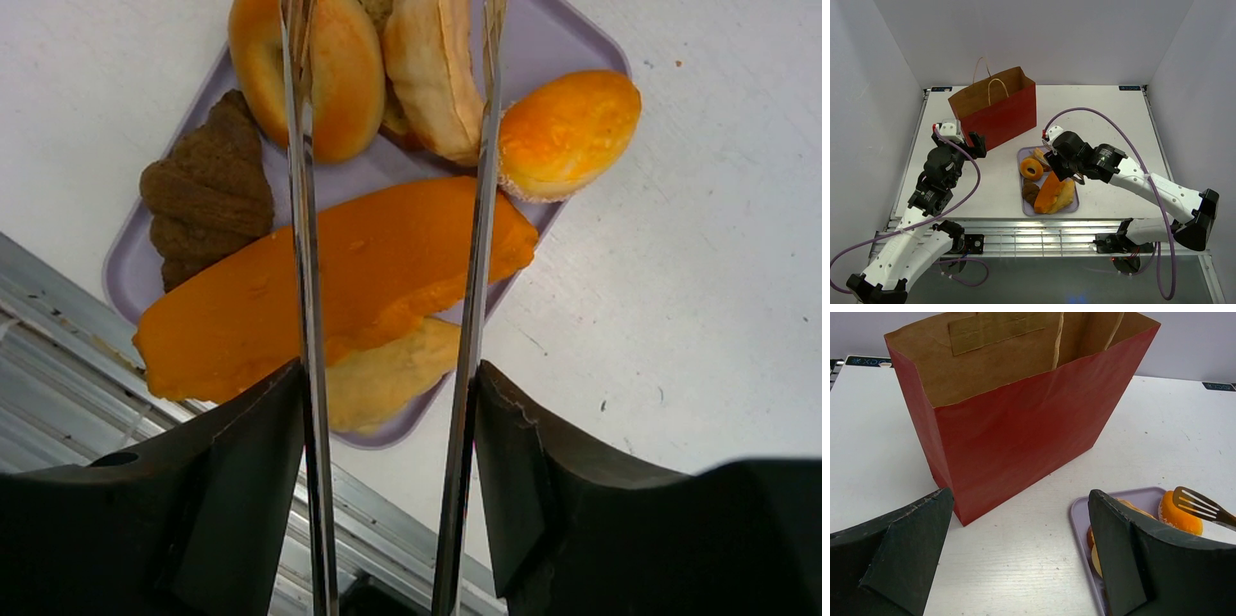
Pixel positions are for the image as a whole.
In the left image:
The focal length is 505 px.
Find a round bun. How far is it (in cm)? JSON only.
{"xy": [568, 128], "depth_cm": 25.8}
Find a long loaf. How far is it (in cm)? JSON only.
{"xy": [373, 276], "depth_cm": 26.4}
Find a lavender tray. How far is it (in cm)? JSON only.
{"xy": [553, 32], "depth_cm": 30.9}
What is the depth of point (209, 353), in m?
0.254
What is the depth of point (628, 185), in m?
0.338
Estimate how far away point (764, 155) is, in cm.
34.4
